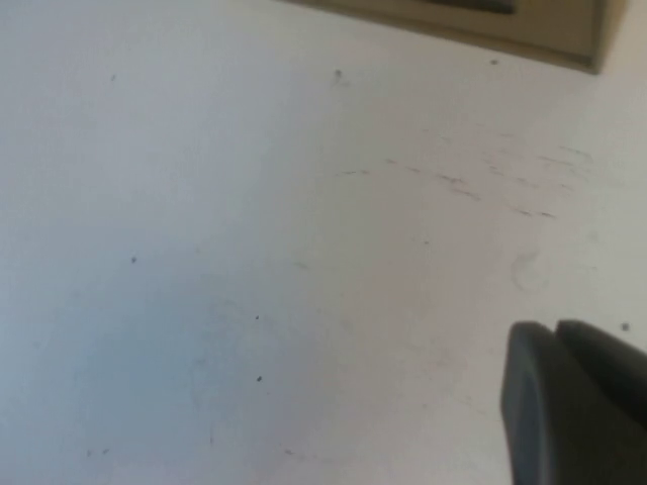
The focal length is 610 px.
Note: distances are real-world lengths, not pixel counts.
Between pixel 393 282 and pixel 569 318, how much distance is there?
0.317 feet

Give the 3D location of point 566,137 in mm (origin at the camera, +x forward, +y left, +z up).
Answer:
(364, -149, 66)

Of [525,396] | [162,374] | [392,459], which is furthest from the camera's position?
[162,374]

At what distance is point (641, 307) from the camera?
31.8 centimetres

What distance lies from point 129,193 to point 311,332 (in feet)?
0.59

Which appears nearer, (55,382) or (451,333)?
(451,333)

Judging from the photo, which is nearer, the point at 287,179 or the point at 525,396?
the point at 525,396

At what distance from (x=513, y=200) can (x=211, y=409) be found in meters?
0.22

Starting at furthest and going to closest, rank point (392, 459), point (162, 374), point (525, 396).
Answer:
1. point (162, 374)
2. point (392, 459)
3. point (525, 396)

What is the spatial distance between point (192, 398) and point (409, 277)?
0.495ft

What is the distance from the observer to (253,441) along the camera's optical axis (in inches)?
13.88

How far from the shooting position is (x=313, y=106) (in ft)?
1.40

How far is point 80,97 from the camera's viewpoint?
501mm

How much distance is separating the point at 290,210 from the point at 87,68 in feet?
0.79

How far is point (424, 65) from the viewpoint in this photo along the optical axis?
41.3 cm

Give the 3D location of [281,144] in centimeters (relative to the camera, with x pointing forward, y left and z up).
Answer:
(42.3, 2.3, 7.3)

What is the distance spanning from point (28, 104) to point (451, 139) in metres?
0.35

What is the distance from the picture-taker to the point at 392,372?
343 mm

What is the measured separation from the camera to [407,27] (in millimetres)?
422

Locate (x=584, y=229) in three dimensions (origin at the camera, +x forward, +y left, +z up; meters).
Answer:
(0.341, -0.149, 0.011)

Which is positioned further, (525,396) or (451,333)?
(451,333)

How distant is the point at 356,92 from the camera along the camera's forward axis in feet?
1.38

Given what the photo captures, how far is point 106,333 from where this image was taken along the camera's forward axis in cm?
41.0
